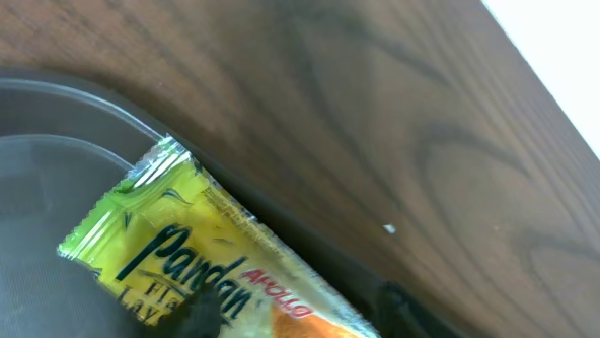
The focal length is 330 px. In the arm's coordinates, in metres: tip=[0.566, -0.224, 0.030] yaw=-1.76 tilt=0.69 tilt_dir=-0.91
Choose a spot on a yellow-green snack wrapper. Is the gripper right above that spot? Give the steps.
Yellow-green snack wrapper: pixel (167, 237)
Spot straight below the gripper: (264, 284)
Offset right in the picture ≈ -0.032 m
Offset up in the picture ≈ 0.017 m
Picture right, in the arm's axes = (cos(yaw), sin(yaw)) = (cos(-1.76), sin(-1.76)) = (-0.188, -0.982)
Picture up, in the arm's axes = (-sin(yaw), cos(yaw)) = (0.982, -0.188)
Move = offset right · picture right + offset up · picture up = -0.032 · (-0.188, -0.982) + 0.017 · (0.982, -0.188) = (0.023, 0.028) m
New position = tip + move = (0.566, -0.224) + (0.023, 0.028) = (0.589, -0.196) m
Length of the move = √(0.023² + 0.028²) = 0.036 m
Lined up (within 0.02 m)? 0.036 ≥ 0.02, so no
